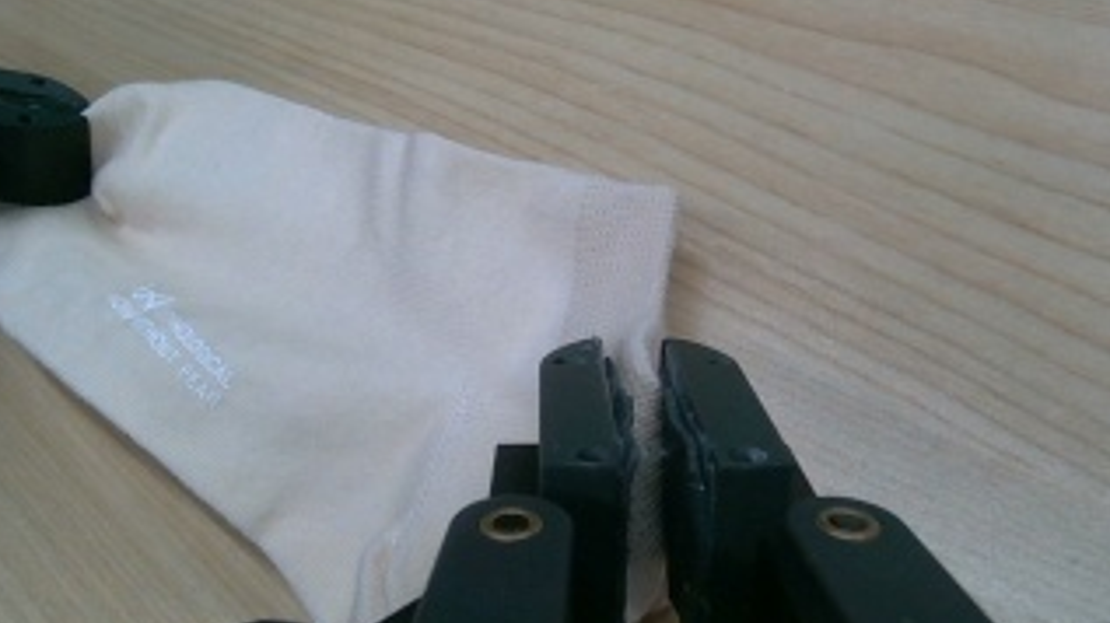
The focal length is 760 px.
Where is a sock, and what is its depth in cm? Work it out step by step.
Location: (309, 285)
Edge pixels: (176, 475), (480, 151)
Size in pixels = √((480 − 176)² + (475 − 151)²) = 444 px
Real size ≈ 8.2 cm
Depth = focal length × real size ÷ size in pixels = 760 × 8.2 ÷ 444 = 14.0 cm
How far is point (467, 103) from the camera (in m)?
0.176
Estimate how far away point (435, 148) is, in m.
0.157
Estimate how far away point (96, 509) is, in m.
0.150
